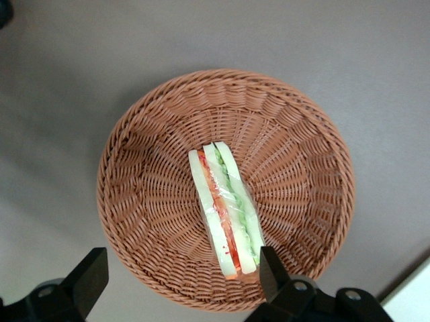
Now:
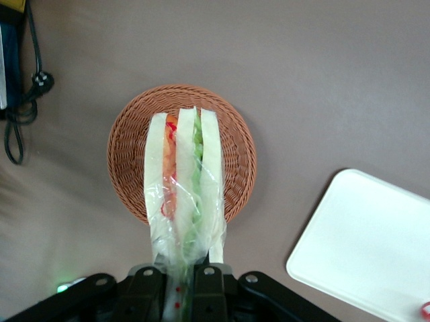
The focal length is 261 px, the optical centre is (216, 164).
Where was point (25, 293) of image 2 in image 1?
out of view
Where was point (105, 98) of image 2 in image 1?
[107, 66]
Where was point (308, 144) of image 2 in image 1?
[412, 202]
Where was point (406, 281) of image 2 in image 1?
out of view
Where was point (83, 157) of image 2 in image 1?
[50, 156]
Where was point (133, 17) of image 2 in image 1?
out of view
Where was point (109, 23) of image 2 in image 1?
out of view
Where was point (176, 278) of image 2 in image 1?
moved
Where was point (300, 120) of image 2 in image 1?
[414, 167]
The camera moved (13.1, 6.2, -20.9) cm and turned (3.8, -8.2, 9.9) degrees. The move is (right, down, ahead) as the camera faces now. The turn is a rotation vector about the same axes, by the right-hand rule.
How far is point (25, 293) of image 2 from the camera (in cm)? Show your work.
Same point in image 1: out of view, so can't triangulate
Depth by eye ≈ 69.4 cm
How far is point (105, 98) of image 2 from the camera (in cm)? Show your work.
Same point in image 1: (107, 66)
Lens distortion: small
With the camera's turn undone = (107, 66) rotated by (-3.8, 8.2, -9.9) degrees = (138, 105)
Disparity in x = 138 − 105 = 33 px
Pixels from centre = 138 − 216 = -78 px
Depth = (focal length × move right − pixels from centre × move ahead) ÷ disparity = (261 × 13.1 − (-78) × (-20.9)) ÷ 33 = (3419.1 − 1630.2) ÷ 33 = 1788.9 ÷ 33 = 54.2 cm
